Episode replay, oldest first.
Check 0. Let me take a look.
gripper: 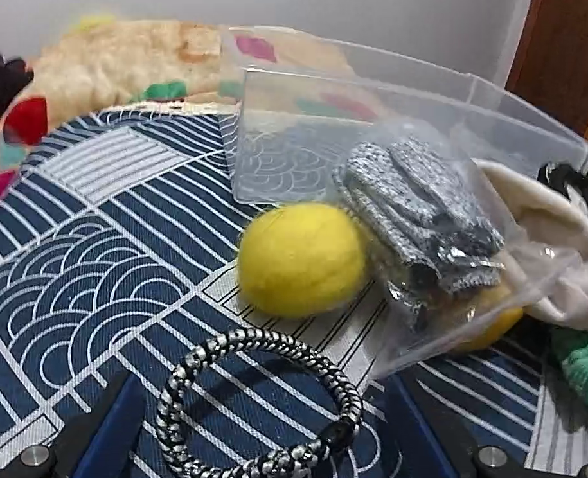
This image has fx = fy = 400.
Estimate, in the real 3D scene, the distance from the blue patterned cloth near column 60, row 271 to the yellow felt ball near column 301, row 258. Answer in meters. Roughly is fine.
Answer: It comes to 0.10m.
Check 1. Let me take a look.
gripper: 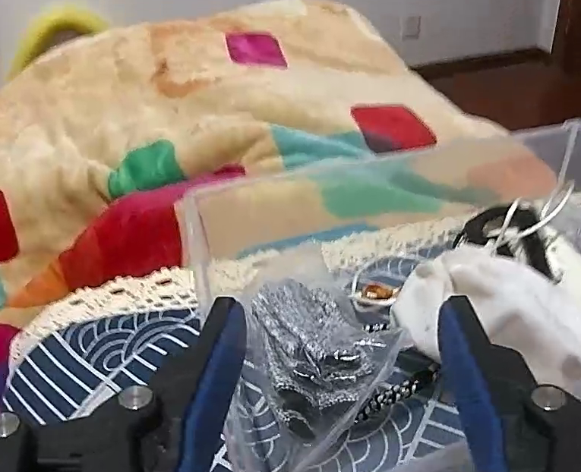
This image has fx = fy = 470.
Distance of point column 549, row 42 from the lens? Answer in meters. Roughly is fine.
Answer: 1.96m, roughly.
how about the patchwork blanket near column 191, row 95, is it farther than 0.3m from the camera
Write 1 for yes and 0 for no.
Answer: 1
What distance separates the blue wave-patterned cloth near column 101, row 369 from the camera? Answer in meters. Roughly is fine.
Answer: 0.23m.
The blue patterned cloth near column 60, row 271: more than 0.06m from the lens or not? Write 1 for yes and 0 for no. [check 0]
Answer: 1
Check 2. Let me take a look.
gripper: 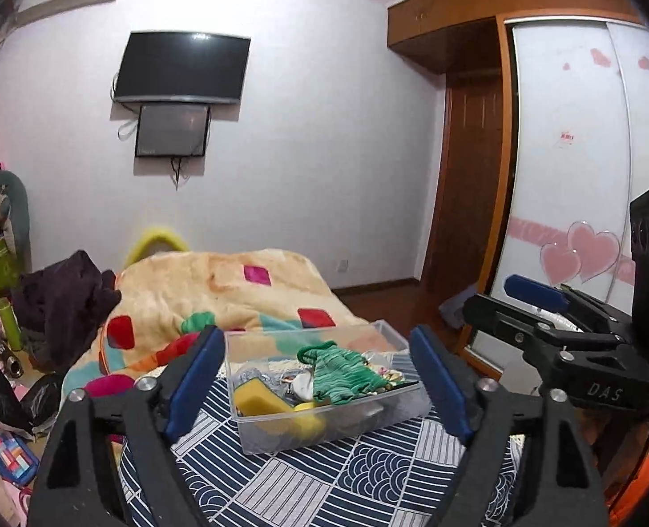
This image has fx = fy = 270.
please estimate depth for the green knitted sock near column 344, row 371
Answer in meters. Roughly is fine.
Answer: It's 0.28m away.
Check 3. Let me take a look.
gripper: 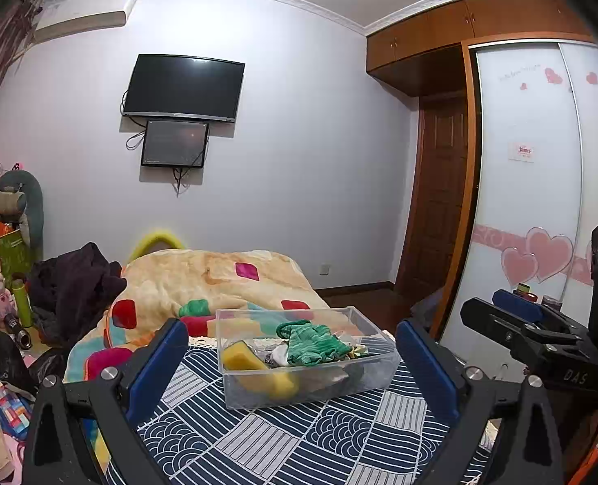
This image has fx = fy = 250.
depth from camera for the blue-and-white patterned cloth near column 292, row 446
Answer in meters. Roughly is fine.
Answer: The depth is 0.22m.
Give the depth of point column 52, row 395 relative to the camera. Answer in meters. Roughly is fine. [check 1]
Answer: Estimated at 0.22m.
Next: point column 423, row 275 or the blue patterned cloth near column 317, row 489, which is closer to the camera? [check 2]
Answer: Going with the blue patterned cloth near column 317, row 489.
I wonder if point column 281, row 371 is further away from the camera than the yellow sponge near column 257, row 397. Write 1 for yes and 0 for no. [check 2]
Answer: 1
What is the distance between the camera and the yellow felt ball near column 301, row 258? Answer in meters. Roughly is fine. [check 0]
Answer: The camera is 0.13m from the yellow felt ball near column 301, row 258.
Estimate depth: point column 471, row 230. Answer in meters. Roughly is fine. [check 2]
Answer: It's 1.94m away.
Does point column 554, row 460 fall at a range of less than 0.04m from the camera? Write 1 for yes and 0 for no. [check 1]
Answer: 0
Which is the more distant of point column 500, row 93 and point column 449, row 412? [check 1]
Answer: Point column 500, row 93 is farther.
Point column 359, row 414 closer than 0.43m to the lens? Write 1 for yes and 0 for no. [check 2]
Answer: 1
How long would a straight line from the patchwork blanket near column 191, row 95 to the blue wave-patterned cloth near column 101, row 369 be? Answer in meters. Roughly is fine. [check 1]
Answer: It's about 0.43m.
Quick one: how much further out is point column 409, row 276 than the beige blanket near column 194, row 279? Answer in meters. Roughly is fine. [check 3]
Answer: Depth difference is 1.51m.
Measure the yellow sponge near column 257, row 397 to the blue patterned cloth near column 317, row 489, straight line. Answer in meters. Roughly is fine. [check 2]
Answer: Roughly 0.12m in a straight line.
